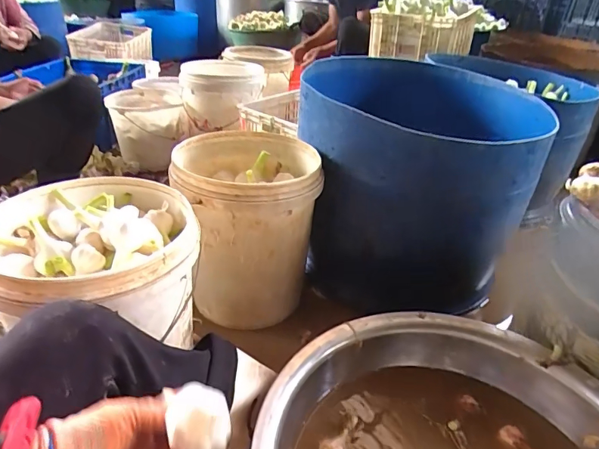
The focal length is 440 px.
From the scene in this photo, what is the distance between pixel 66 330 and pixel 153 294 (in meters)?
0.153

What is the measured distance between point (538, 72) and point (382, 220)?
1.178 metres

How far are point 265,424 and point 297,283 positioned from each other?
43.8 centimetres

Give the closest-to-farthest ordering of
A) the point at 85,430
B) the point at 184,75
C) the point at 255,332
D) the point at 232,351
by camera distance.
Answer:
the point at 85,430
the point at 232,351
the point at 255,332
the point at 184,75

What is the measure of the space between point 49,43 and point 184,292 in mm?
1977

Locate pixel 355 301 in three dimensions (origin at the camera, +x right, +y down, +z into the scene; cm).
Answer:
(14.9, 20.6, 118.0)

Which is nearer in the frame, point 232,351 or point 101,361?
point 101,361

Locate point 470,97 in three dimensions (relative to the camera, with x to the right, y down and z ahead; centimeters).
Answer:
(51.3, -38.3, 132.3)

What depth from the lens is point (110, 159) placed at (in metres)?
1.707

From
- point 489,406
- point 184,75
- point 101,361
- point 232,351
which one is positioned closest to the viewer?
point 101,361

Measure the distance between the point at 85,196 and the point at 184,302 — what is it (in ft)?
0.914

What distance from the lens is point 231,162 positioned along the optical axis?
109.3cm

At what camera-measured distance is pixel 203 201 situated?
852 millimetres

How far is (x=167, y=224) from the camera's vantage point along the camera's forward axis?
2.533 ft

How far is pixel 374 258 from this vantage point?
3.657ft

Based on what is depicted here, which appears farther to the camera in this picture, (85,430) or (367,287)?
(367,287)

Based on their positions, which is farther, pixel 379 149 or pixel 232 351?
pixel 379 149

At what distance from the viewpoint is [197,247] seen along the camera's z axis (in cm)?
69.6

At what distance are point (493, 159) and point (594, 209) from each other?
0.203 m

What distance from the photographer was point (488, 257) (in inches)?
41.12

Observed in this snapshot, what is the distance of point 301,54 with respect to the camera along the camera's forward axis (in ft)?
9.059

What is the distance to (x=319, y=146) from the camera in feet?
3.433

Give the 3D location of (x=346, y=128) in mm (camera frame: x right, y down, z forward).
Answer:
(102, -207, 952)
